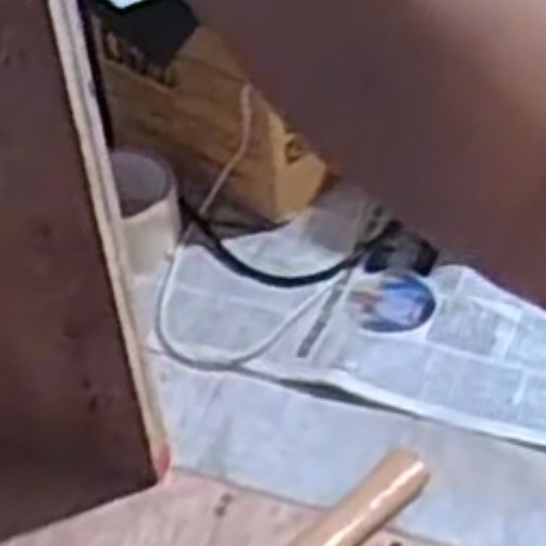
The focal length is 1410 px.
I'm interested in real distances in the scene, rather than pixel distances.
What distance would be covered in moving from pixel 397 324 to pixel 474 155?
0.460 m

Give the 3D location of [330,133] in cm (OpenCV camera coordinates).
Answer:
(2.0, -4.9, 49.1)

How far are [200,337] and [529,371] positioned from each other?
0.222 metres

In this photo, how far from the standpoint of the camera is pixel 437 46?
47.9 cm

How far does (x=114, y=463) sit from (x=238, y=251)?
0.201 meters

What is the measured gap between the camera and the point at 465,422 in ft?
2.891

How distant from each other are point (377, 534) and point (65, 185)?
0.277 m

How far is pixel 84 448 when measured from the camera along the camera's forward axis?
883mm

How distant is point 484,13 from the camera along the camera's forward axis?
0.479 m

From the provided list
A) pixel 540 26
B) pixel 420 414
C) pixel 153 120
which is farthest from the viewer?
pixel 153 120

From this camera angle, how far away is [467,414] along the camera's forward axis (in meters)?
0.890

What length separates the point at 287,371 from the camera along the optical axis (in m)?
0.927

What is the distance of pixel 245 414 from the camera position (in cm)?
90.5

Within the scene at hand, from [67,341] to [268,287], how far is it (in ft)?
0.682

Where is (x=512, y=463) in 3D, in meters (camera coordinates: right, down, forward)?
(0.146, 0.116, 0.858)

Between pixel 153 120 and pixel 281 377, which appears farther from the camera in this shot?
pixel 153 120

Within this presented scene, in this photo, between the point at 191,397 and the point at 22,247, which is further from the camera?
the point at 191,397

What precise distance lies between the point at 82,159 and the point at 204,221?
331 millimetres

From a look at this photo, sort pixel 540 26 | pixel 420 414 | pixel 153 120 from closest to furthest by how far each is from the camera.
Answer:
pixel 540 26 → pixel 420 414 → pixel 153 120

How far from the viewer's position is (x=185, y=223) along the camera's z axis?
1.031 metres

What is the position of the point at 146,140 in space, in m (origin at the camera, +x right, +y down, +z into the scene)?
(-0.097, -0.102, 1.083)

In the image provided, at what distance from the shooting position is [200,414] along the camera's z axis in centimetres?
90.5

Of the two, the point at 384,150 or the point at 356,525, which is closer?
the point at 384,150
